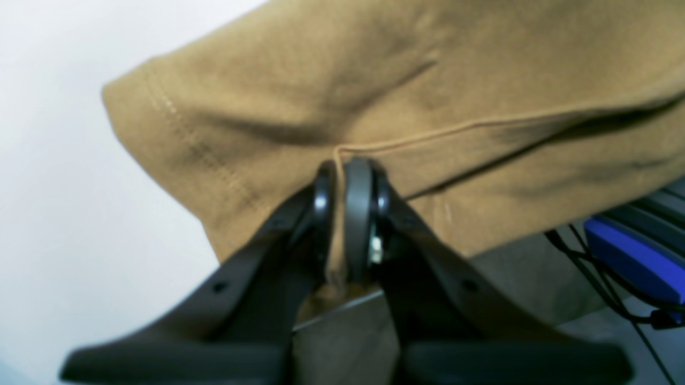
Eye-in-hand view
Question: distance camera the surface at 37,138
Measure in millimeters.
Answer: 111 millimeters.

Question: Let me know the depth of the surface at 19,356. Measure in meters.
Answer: 0.153 meters.

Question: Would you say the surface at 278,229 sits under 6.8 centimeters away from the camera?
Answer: No.

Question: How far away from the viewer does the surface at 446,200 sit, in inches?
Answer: 5.5 inches.

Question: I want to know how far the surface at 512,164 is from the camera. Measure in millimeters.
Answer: 139 millimeters.

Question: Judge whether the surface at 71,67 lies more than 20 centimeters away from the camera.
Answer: No.

